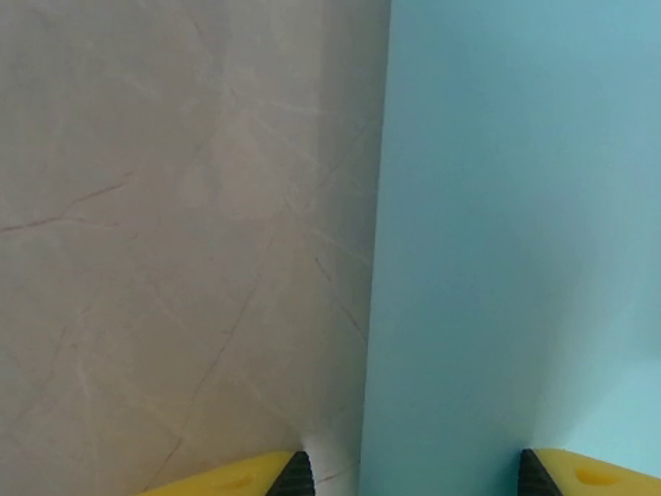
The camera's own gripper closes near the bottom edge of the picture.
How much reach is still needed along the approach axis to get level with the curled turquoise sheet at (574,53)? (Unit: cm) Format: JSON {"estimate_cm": 2.8}
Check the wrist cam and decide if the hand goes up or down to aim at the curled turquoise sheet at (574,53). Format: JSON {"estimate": "up"}
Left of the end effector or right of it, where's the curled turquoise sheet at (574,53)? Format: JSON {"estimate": "right"}
